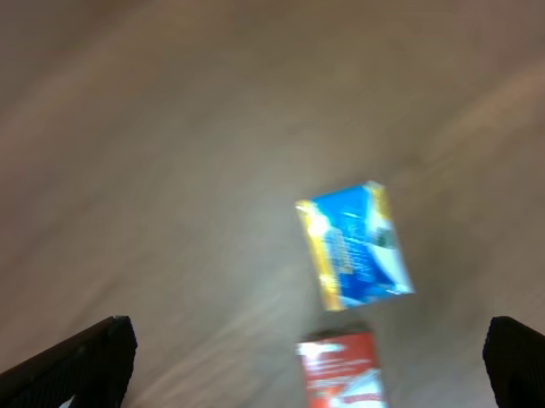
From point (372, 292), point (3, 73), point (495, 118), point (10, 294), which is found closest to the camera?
point (372, 292)

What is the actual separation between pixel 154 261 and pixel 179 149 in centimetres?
12.6

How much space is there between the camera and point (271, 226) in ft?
1.30

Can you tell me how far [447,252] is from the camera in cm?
36.5

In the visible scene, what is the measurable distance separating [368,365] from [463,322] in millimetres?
110

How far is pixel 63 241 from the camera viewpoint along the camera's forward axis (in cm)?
42.7

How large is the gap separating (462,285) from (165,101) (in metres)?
0.38

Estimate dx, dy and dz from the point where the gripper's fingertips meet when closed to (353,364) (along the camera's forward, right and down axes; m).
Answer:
(0.242, 0.068, 0.115)

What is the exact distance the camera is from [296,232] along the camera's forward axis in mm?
390

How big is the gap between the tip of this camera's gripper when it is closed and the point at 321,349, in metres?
0.27

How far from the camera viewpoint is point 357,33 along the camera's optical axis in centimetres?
40.3

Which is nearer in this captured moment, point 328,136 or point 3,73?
point 328,136

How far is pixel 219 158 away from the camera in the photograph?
1.350ft

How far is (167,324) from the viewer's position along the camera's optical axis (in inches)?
15.75

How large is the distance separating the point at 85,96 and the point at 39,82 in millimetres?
62

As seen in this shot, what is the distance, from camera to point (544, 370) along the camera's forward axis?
0.216 ft

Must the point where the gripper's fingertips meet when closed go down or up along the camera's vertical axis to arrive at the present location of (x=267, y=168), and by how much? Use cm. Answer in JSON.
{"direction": "up", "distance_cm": 7.3}

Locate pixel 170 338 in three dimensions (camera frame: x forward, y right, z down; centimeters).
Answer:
(39.8, -10.6, 14.2)

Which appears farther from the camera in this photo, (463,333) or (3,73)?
(3,73)

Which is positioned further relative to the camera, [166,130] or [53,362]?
[166,130]

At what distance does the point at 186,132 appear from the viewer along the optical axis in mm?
420

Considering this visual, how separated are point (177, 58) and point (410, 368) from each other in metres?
0.42

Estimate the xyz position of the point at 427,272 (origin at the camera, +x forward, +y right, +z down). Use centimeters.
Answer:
(36.6, 15.9, 7.1)

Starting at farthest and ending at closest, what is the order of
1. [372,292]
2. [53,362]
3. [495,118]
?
[495,118] → [372,292] → [53,362]

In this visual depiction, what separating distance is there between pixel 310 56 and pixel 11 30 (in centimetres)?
35.7

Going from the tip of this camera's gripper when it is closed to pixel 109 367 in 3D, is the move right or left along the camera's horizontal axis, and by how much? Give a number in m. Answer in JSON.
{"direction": "left", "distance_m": 0.046}

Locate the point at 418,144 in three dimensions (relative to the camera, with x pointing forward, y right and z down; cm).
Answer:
(38.0, 15.6, -6.4)
